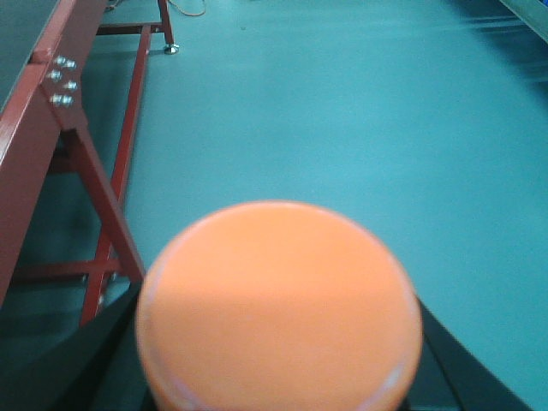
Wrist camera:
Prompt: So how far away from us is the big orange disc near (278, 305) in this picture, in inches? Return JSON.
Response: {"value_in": 3.5}

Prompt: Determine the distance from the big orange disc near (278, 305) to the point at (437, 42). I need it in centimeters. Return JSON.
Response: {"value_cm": 231.4}

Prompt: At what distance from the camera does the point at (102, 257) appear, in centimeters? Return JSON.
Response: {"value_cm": 113.7}

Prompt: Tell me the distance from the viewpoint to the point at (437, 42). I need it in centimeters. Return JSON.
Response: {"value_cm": 210.8}

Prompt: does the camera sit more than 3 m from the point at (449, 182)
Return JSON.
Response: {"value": false}

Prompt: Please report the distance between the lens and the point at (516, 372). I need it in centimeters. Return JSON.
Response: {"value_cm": 109.1}

